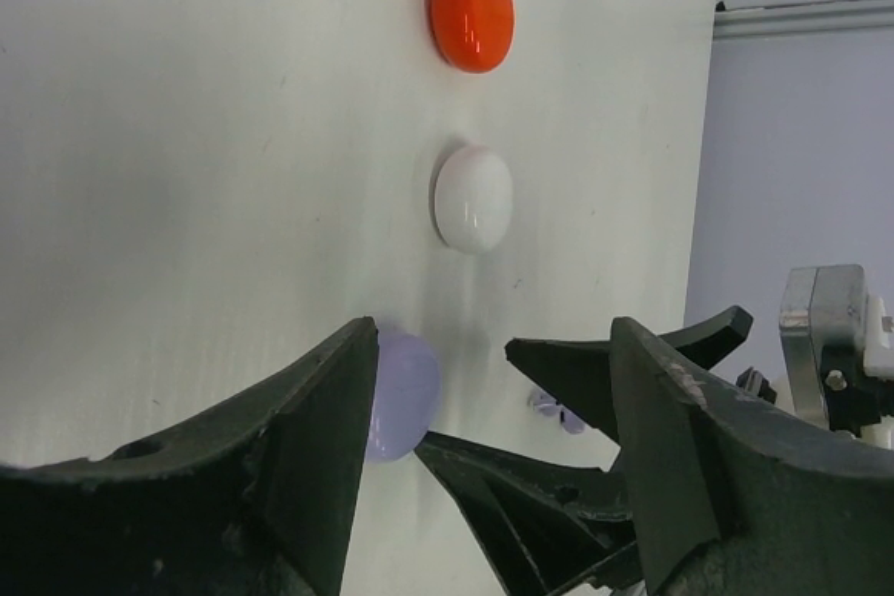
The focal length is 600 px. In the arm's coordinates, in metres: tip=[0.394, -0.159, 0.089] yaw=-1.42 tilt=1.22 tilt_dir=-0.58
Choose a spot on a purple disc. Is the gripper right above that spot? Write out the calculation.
Purple disc: pixel (407, 375)
Where the gripper would land: (267, 300)
Offset right in the picture ≈ 0.049 m
Offset up in the picture ≈ -0.036 m
Picture right, in the arm's axes = (cos(yaw), sin(yaw)) = (cos(-1.42), sin(-1.42)) = (0.150, -0.989)
Picture up, in the arm's axes = (-sin(yaw), cos(yaw)) = (0.989, 0.150)
Move = offset right · picture right + offset up · picture up = 0.049 · (0.150, -0.989) + (-0.036) · (0.989, 0.150) = (-0.028, -0.054) m
Target = tip + move = (0.394, -0.159) + (-0.028, -0.054) = (0.366, -0.213) m
Length of the move = √((-0.028)² + (-0.054)²) = 0.061 m
Lined up (within 0.02 m)? 0.061 ≥ 0.02, so no
